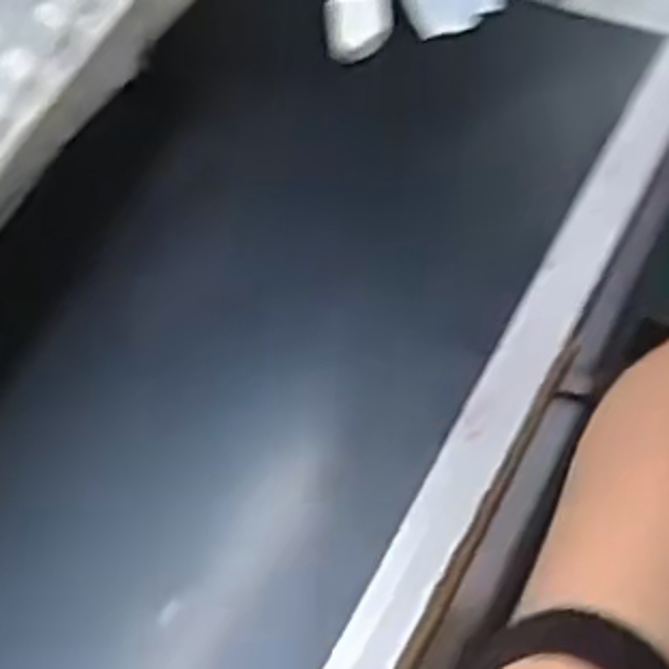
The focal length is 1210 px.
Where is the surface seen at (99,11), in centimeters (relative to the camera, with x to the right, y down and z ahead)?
(-9.8, -13.5, 50.7)

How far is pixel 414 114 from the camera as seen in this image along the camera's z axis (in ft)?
1.99

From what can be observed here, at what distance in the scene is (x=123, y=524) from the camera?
567mm

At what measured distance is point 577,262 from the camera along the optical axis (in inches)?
20.10

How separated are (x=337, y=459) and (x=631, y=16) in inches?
10.91

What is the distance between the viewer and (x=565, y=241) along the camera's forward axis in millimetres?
520

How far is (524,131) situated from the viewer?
613 mm

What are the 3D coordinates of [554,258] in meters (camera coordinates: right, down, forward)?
(0.094, -0.033, 0.517)

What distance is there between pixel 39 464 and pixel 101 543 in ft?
0.17

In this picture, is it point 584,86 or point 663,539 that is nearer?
point 663,539

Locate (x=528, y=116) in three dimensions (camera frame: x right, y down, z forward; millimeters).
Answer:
(99, -111, 613)

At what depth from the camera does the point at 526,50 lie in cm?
61.5

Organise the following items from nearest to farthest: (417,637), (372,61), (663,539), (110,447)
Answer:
(663,539) → (417,637) → (110,447) → (372,61)

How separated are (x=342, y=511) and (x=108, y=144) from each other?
0.678 feet

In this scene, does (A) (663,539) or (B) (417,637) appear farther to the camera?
(B) (417,637)

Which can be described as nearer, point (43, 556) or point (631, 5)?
point (43, 556)

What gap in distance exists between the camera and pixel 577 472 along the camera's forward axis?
1.272 ft

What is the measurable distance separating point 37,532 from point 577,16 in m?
0.37

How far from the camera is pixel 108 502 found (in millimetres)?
560

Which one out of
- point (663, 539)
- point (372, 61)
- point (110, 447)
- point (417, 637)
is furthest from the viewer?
point (372, 61)

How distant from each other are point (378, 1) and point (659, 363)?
0.28 m

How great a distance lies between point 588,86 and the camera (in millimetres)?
616

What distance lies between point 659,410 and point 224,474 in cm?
24.5
